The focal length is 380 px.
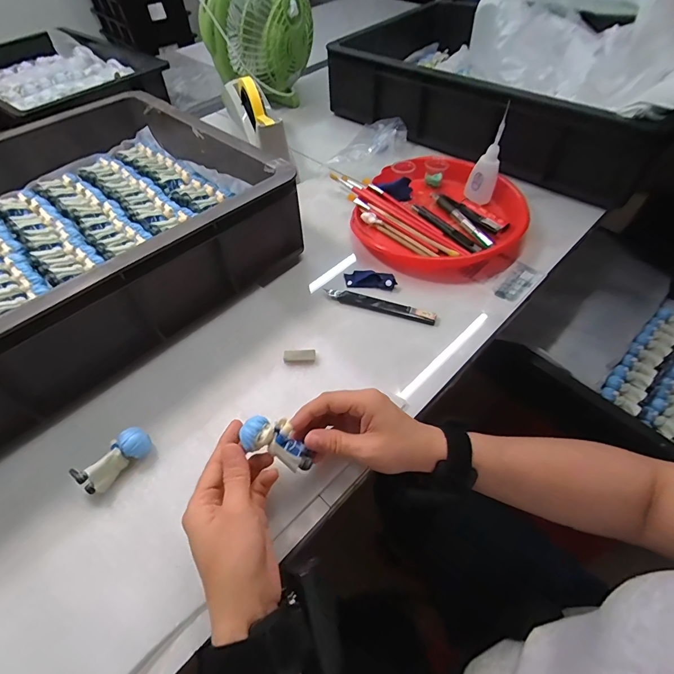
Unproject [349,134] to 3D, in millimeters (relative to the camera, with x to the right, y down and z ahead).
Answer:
(25, -403, 749)

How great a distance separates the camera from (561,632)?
0.293 metres

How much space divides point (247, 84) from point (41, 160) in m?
0.345

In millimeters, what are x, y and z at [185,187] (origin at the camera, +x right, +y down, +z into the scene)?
(-224, -222, 556)

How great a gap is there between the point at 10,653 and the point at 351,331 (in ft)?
1.272

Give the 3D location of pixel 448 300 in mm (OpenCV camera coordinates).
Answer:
(139, -45, 465)

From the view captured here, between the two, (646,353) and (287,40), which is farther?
(287,40)

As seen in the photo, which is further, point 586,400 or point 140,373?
point 586,400

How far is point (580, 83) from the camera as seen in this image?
0.616m

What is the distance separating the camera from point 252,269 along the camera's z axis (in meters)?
0.476

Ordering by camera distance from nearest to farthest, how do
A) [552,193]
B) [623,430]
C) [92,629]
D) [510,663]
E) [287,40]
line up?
[92,629] < [510,663] < [623,430] < [552,193] < [287,40]

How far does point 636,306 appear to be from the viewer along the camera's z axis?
0.678 metres

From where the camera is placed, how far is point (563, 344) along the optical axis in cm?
62.1

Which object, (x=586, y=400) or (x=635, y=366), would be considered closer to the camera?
(x=586, y=400)

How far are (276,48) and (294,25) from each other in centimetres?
5.6

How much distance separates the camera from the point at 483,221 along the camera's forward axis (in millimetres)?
539

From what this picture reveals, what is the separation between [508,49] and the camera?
63.3 cm

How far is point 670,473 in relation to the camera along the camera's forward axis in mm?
305

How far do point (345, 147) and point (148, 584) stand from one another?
72.2 cm

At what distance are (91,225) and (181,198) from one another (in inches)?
4.78

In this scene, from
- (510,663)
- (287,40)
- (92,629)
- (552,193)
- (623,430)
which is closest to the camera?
(92,629)

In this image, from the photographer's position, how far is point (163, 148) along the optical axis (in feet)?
2.055

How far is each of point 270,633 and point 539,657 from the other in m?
0.216
